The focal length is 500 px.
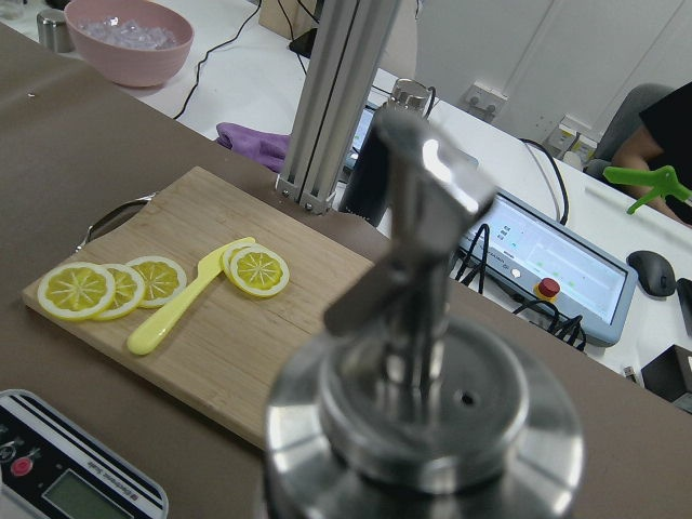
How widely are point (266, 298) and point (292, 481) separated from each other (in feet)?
1.08

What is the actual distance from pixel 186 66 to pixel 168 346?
636mm

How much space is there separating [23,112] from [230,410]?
1.279 feet

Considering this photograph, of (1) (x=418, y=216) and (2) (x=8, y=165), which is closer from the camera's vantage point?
(1) (x=418, y=216)

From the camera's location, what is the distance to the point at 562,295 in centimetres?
85.1

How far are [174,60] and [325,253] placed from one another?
0.45 metres

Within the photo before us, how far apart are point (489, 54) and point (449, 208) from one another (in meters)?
2.34

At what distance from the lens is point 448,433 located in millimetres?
155

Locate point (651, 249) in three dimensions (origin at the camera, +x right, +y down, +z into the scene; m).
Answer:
(0.695, -0.020, 1.141)

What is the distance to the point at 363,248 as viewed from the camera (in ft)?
1.96

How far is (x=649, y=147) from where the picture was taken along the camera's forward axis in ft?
4.38

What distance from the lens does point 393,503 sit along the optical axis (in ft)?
0.49

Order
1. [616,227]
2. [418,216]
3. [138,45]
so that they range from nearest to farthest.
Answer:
[418,216], [138,45], [616,227]

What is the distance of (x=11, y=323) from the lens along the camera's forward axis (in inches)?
15.25

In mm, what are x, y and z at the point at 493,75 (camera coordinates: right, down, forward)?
(659, -824, 2252)

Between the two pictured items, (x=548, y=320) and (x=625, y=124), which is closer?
(x=548, y=320)

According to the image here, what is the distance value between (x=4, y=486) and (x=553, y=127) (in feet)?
7.93

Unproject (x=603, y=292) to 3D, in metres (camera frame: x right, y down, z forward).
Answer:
(0.463, 0.062, 0.903)

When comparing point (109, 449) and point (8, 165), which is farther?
point (8, 165)

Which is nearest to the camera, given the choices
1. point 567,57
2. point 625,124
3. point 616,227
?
point 616,227

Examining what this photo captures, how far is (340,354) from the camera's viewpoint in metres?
0.18

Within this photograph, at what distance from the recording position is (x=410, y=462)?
15.0 cm

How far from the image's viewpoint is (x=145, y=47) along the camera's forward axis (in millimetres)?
751
